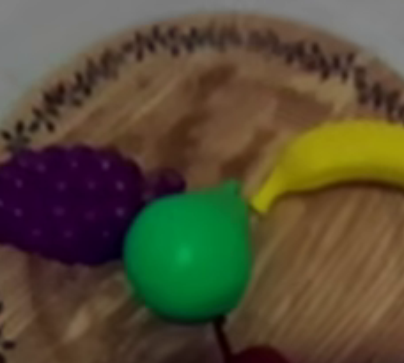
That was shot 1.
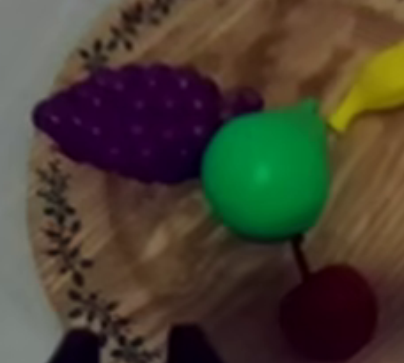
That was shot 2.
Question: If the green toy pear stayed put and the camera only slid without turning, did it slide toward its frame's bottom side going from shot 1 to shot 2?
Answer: yes

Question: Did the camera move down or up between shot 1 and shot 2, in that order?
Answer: down

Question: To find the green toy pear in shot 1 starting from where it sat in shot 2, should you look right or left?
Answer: left

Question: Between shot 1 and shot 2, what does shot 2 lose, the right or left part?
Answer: right

